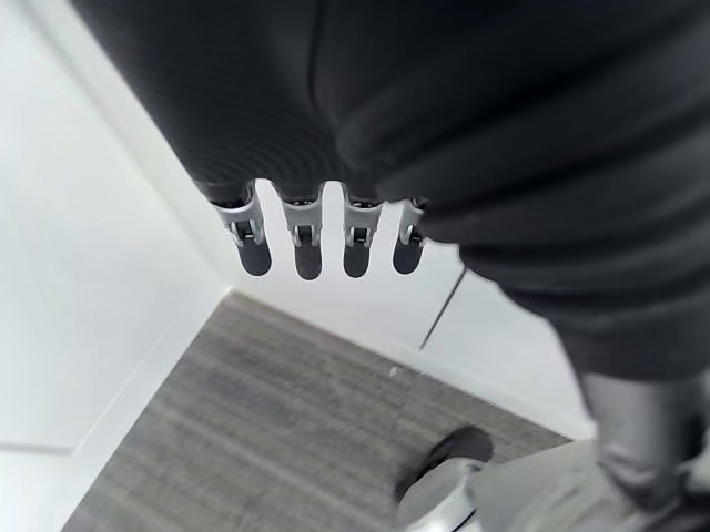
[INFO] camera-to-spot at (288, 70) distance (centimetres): 6
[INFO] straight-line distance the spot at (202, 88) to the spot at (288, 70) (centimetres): 2
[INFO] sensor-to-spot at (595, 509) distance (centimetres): 13
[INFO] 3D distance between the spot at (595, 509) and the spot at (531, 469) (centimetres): 4
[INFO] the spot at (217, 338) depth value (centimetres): 67
